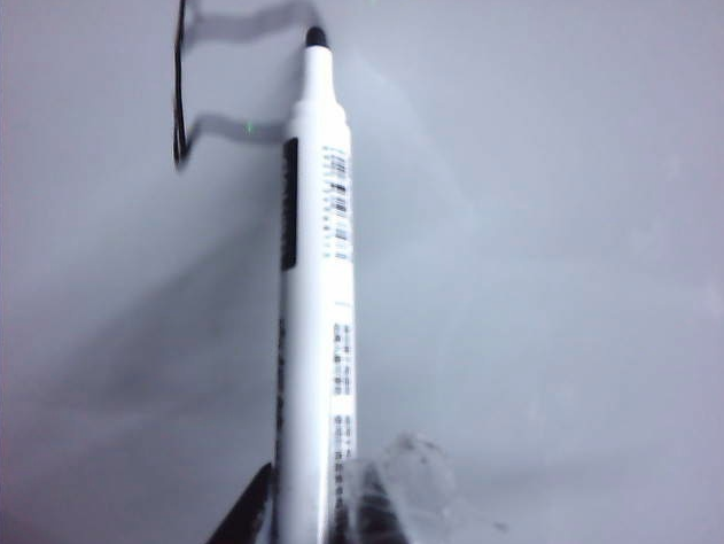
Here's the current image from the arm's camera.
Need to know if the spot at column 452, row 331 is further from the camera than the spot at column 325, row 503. yes
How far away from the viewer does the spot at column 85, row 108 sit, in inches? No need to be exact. about 6 inches
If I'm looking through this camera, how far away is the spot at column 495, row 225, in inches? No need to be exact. about 5 inches
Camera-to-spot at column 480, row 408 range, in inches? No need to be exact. about 6 inches
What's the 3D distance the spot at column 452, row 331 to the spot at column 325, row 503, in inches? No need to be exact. about 3 inches
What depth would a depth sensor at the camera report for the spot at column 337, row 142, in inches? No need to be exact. about 4 inches
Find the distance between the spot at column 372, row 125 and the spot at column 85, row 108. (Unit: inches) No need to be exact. about 3 inches
